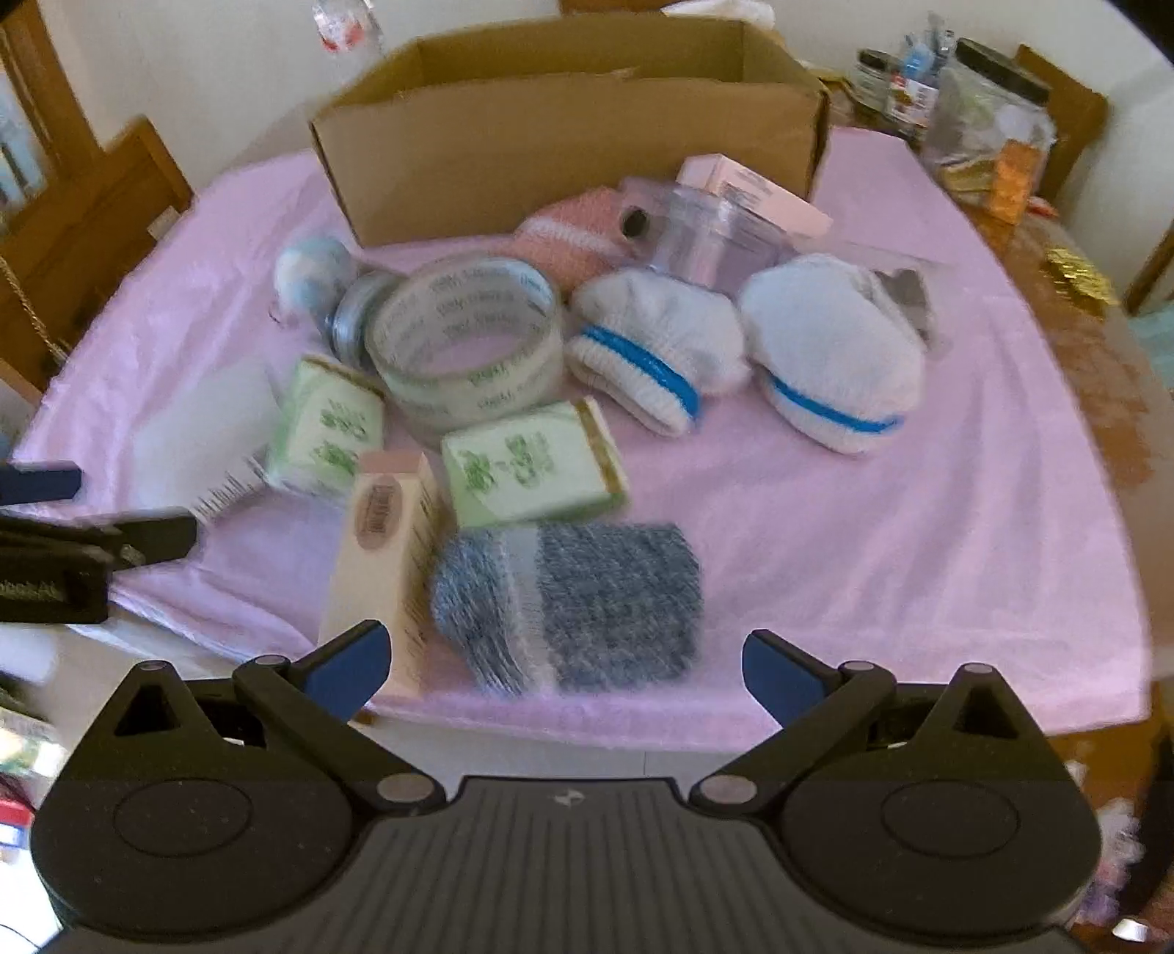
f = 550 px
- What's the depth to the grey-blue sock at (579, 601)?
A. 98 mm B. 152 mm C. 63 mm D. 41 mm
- B.
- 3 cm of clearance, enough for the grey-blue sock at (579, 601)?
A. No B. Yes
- A.
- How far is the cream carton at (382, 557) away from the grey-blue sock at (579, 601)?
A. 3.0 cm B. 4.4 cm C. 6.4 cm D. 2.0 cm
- C.
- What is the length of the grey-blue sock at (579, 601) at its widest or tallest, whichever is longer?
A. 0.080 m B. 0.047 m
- A.
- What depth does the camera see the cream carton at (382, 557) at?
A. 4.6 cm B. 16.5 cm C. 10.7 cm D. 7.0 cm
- B.
